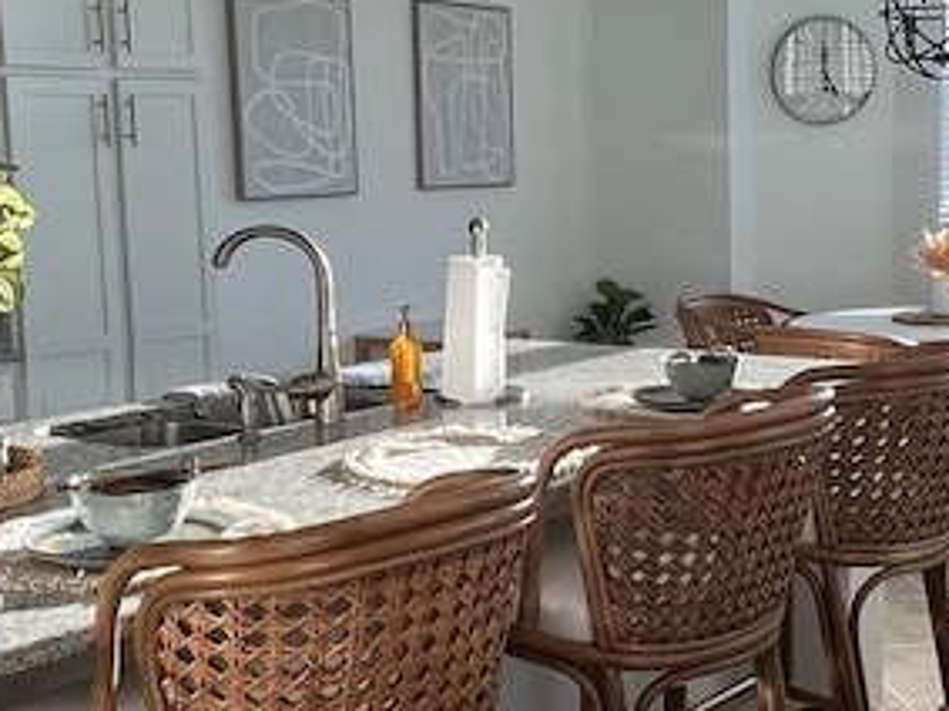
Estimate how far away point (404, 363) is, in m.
2.885
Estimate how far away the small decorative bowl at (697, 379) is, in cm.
270.1
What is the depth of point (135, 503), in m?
1.800
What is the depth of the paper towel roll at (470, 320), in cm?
286.5
